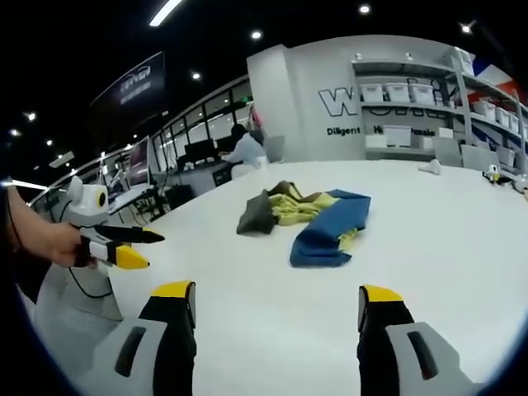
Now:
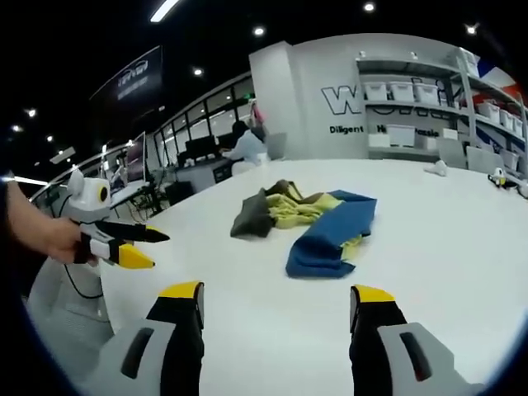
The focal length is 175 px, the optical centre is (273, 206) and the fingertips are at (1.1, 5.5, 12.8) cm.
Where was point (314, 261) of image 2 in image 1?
[315, 251]
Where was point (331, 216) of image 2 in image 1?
[328, 213]
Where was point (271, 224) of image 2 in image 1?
[274, 222]
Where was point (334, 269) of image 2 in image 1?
[332, 257]
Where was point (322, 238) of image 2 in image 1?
[321, 231]
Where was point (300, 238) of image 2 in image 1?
[302, 232]
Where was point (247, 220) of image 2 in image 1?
[252, 218]
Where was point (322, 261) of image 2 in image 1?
[322, 251]
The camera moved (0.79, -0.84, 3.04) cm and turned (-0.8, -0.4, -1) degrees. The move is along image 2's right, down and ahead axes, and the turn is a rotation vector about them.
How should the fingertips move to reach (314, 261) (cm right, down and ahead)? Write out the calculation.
Match in image 1: (315, 251)
Lens distortion: small
With the camera's turn undone = (315, 251) rotated by (0.8, 0.4, 1) degrees = (315, 249)
Shift in y = 249 - 261 = -12 px
Pixels from centre = 249 - 206 = 43 px
Depth = (focal length × move down - pixels from centre × move ahead) / shift = (175 × (-0.84) - 43 × 3.04) / (-12) = (-147 - 130.72) / (-12) = -277.72 / (-12) = 23.1 cm
Right of the camera ≈ 5.7 cm
Down from the camera ≈ 7.6 cm
From the fingertips = (right, down, depth) - fingertips = (5.7, 7.6, 23.1) - (1.1, 5.5, 12.8) = (4.6, 2.1, 10.3) cm
Between the fingers? no
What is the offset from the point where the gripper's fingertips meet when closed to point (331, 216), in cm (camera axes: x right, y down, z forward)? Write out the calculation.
Match in image 1: (328, 213)
Lens distortion: small
With the camera's turn undone = (328, 213) rotated by (0.8, 0.4, 1) degrees = (329, 212)
Shift in y = 212 - 216 = -4 px, too small to triangulate
Depth ≈ 27.7 cm
Right of the camera ≈ 9.5 cm
Down from the camera ≈ 1.7 cm
From the fingertips = (right, down, depth) - fingertips = (9.5, 1.7, 27.7) - (1.1, 5.5, 12.8) = (8.4, -3.8, 14.9) cm
Between the fingers? no
